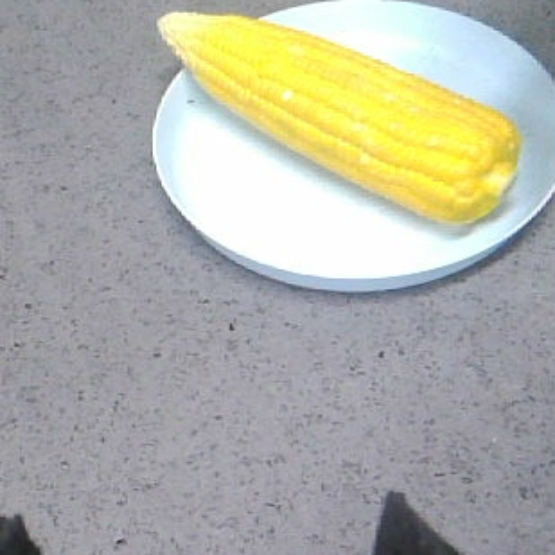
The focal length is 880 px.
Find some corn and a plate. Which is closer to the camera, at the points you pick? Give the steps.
Corn: pixel (435, 149), depth ≈ 35.0 cm
Plate: pixel (299, 225), depth ≈ 38.6 cm
Depths: 35.0 < 38.6
Closer: corn
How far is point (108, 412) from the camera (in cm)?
34.5
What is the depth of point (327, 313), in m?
0.363
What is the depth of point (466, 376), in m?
0.340
